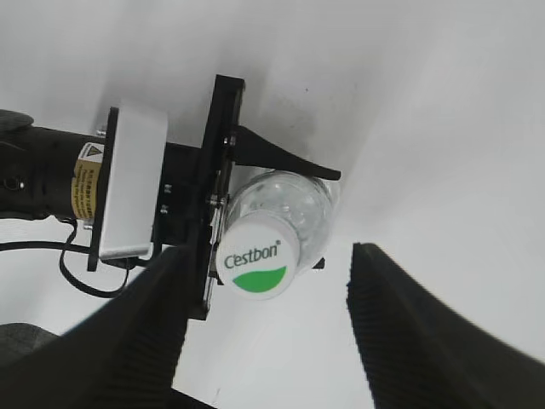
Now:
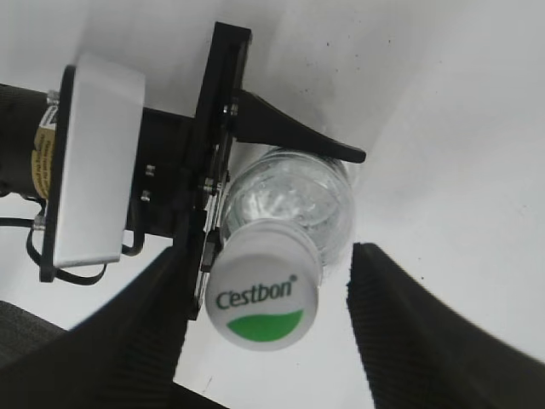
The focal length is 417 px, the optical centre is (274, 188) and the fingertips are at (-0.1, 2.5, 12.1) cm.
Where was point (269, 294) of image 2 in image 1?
[261, 255]
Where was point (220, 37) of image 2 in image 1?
[220, 86]
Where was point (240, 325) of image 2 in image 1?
[241, 280]
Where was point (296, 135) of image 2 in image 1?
[284, 160]
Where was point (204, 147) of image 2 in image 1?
[209, 171]
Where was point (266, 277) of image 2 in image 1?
[259, 242]
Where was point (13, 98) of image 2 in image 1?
[55, 138]
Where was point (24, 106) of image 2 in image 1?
[65, 143]
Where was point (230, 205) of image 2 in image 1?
[232, 211]
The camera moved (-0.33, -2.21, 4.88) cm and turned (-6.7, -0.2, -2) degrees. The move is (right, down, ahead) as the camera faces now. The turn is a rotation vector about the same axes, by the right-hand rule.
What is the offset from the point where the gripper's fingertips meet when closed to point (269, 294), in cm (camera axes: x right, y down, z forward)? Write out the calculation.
Same point in image 1: (261, 255)
Lens distortion: small
Corrected for the turn = (261, 255) rotated by (6.7, 0.2, 2) degrees = (261, 205)
Disparity in y = 205 − 294 = -89 px
Pixels from centre = 205 − 188 = 17 px
Depth = (focal length × move down − pixels from centre × move ahead) ÷ disparity = (417 × (-2.21) − 17 × 4.88) ÷ (-89) = (-921.57 − 82.96) ÷ (-89) = -1004.53 ÷ (-89) = 11.3 cm
Right of the camera = (x − centre x) × depth ÷ focal length = (269 − 274) × 11.3 ÷ 417 = -0.1 cm
Down from the camera = (y − centre y) × depth ÷ focal length = (294 − 188) × 11.3 ÷ 417 = 2.9 cm
From the fingertips = (right, down, depth) − fingertips = (-0.1, 2.9, 11.3) − (-0.1, 2.5, 12.1) = (0.0, 0.4, -0.8) cm
Between the fingers? yes
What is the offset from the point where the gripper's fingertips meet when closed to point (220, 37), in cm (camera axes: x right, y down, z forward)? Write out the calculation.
Same point in image 1: (220, 86)
Lens distortion: small
Corrected for the turn = (220, 86) rotated by (6.7, 0.2, 2) degrees = (224, 31)
Disparity in y = 31 − 37 = -6 px, too small to triangulate
Depth ≈ 20.5 cm
Right of the camera = (x − centre x) × depth ÷ focal length = (220 − 274) × 20.5 ÷ 417 = -2.7 cm
Down from the camera = (y − centre y) × depth ÷ focal length = (37 − 188) × 20.5 ÷ 417 = -7.4 cm
From the fingertips = (right, down, depth) − fingertips = (-2.7, -7.4, 20.5) − (-0.1, 2.5, 12.1) = (-2.6, -9.9, 8.4) cm
Between the fingers? no
